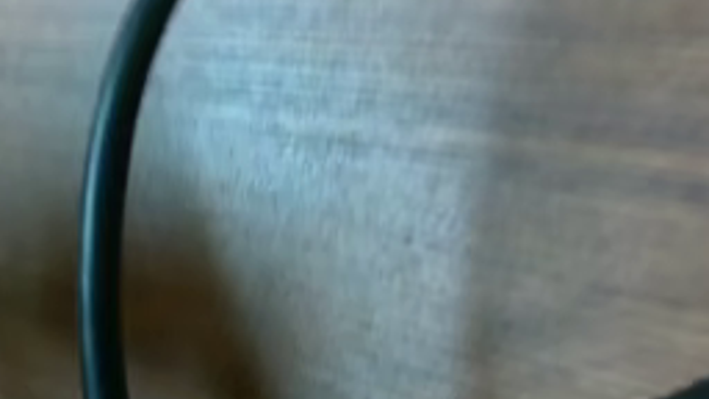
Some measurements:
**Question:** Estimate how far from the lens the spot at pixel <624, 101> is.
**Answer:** 149 mm

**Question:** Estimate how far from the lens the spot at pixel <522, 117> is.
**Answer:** 155 mm

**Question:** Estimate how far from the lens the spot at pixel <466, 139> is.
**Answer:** 158 mm

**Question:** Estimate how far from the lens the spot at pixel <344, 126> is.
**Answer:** 169 mm

